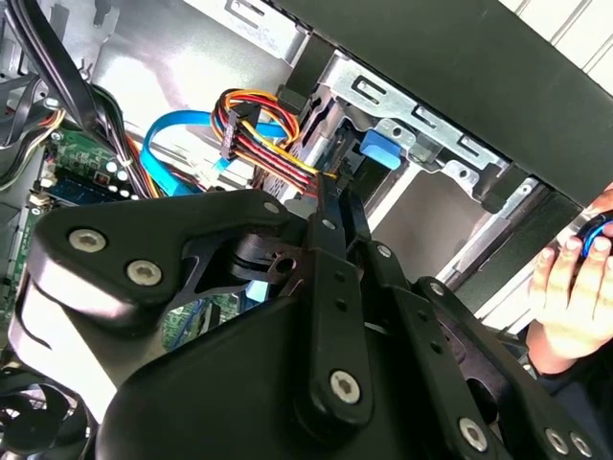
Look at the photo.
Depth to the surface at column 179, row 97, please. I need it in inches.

Roughly 11.4 in

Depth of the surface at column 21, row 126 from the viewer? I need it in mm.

Roughly 215 mm

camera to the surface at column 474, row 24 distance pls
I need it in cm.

Roughly 11.6 cm

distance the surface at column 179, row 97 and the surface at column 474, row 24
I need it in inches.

Roughly 9.1 in

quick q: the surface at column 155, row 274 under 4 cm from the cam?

No

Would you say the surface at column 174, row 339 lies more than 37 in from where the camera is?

No

